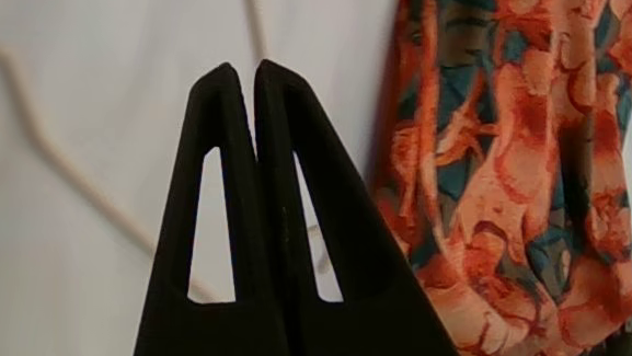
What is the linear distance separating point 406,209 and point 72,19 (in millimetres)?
194

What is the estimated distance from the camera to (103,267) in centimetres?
22.6

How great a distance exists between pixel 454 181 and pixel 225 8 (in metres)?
0.209

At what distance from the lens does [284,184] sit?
101 millimetres

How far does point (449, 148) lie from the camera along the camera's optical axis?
427mm

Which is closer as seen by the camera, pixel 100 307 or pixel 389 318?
pixel 389 318

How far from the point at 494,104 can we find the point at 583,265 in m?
0.256

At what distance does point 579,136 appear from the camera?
586 mm

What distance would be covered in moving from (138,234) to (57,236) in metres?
0.034

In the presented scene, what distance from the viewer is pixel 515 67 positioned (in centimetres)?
46.5

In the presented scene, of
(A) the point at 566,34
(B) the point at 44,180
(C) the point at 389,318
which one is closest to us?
(C) the point at 389,318

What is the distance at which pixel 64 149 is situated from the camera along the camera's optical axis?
204 millimetres

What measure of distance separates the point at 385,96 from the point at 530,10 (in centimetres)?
14.7

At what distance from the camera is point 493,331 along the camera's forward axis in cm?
40.7

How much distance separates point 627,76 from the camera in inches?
25.67

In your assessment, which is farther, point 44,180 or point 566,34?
point 566,34

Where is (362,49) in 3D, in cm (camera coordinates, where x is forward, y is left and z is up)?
(34.3, -2.0, 6.1)

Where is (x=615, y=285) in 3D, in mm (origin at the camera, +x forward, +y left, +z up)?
(640, -238, -85)

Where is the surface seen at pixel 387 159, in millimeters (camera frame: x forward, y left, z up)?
(350, -32, 10)

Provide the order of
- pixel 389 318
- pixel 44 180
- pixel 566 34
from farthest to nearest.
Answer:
pixel 566 34, pixel 44 180, pixel 389 318

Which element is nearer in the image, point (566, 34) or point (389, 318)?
point (389, 318)

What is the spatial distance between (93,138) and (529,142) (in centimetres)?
33.2

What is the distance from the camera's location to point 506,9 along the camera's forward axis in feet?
1.482
